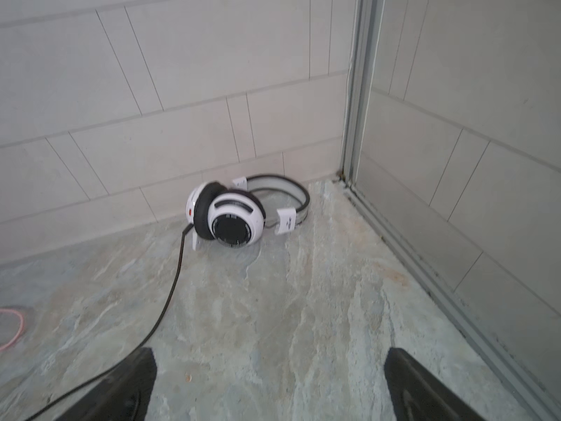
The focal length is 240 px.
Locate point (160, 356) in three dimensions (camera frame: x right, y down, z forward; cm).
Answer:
(-16.1, 18.4, 29.8)

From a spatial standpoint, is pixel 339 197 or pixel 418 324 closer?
pixel 418 324

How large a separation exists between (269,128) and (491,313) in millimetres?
455

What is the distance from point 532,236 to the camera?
0.275m

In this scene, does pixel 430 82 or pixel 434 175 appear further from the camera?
pixel 434 175

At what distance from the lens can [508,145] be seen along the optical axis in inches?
11.06

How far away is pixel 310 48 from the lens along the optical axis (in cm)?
43.8

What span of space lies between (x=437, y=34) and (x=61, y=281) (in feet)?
2.264

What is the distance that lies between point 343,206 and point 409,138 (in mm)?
156

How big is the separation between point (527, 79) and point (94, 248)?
68.0 centimetres

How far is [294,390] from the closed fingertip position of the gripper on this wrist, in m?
0.222

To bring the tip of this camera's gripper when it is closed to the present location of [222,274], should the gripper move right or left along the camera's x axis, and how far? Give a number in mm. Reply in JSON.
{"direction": "left", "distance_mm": 93}

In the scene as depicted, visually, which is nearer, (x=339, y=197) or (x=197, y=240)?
(x=197, y=240)

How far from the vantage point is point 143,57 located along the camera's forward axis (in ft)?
1.218

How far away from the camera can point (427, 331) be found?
0.990 ft

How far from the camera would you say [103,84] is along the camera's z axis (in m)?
0.372

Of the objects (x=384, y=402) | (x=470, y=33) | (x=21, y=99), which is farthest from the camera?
(x=21, y=99)

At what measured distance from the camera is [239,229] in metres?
0.383

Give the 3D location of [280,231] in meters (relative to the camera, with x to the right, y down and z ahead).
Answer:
(-0.003, 0.037, 0.423)

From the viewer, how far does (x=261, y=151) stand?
20.41 inches

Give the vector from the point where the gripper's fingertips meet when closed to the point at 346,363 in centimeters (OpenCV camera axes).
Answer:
(8.6, 11.7, 18.9)

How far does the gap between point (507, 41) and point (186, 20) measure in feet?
1.301

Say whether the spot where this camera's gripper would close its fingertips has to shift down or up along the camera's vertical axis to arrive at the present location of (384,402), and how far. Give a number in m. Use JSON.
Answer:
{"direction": "down", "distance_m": 0.138}

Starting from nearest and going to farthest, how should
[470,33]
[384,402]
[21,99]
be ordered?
[384,402] < [470,33] < [21,99]

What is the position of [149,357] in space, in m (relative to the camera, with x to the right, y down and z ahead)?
(-0.050, 0.052, 0.084)

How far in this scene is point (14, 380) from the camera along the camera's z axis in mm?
284

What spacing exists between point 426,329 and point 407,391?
0.283 m
